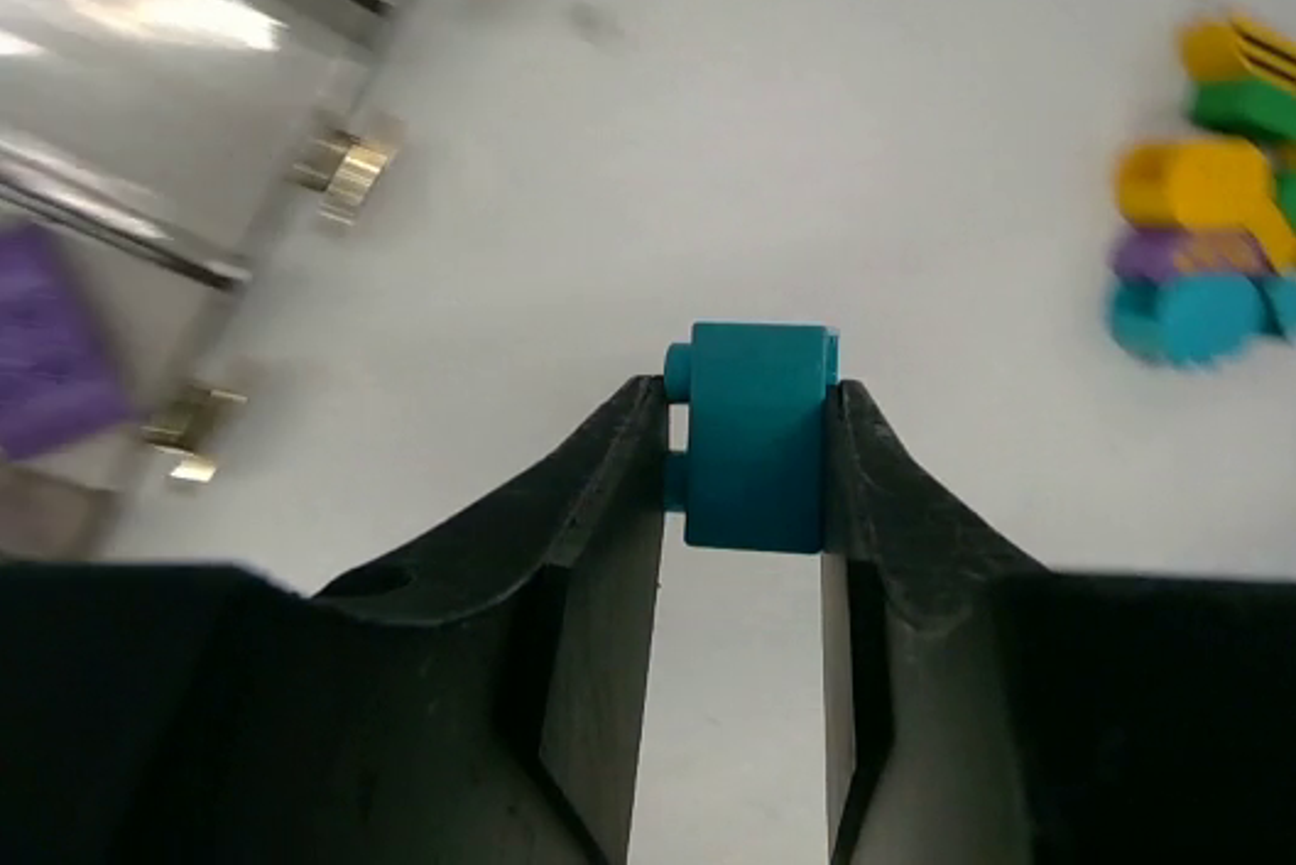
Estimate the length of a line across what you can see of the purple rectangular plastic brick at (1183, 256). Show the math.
Physical span ≈ 6.7 cm
Edge pixels: (1113, 256), (1262, 256)
Span in pixels = 1262 − 1113 = 149 px
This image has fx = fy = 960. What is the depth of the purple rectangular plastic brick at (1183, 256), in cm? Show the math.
Depth = focal length × physical span ÷ span in pixels = 960 × 6.7 ÷ 149 = 43.2 cm
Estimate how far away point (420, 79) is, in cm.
30.2
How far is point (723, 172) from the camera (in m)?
0.347
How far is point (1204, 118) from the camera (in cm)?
43.1
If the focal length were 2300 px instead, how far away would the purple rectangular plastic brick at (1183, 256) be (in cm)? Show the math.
Depth = focal length × physical span ÷ span in pixels = 2300 × 6.7 ÷ 149 = 103.4 cm
